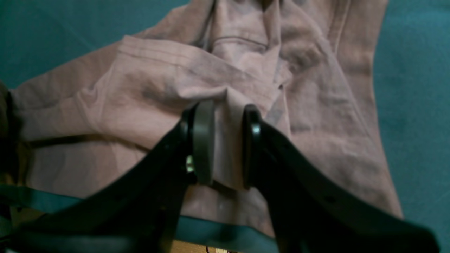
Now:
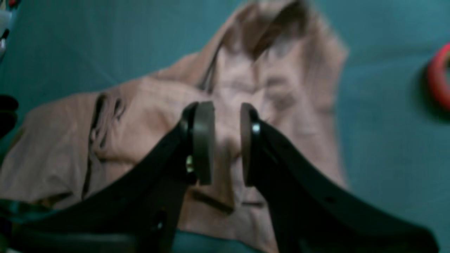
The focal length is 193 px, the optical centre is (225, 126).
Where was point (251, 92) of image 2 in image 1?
[261, 51]
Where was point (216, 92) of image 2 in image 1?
[218, 51]
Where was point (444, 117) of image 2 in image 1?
out of view
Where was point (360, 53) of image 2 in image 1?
out of view
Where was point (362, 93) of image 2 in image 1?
[407, 47]
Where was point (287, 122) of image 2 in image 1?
[309, 86]
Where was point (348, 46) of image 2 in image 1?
out of view
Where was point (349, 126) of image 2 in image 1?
[387, 90]
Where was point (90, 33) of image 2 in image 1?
out of view
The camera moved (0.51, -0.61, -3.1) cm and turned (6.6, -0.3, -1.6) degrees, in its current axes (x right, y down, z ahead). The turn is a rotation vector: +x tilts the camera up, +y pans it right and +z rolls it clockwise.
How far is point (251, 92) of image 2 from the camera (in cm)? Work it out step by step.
Match in image 1: (261, 51)
Lens distortion: small
With the camera's turn undone = (261, 51) rotated by (-6.6, 0.3, 1.6) degrees = (262, 77)
Disparity in y = 77 − 92 = -15 px
Pixels from centre = 77 − 126 = -49 px
Depth = (focal length × move down − pixels from centre × move ahead) / disparity = (193 × (-0.61) − (-49) × (-3.1)) / (-15) = (-117.73 − 151.9) / (-15) = -269.63 / (-15) = 18.0 cm
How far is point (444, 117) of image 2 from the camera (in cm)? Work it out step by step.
Match in image 1: out of view, so can't triangulate
Depth by eye ≈ 13.5 cm
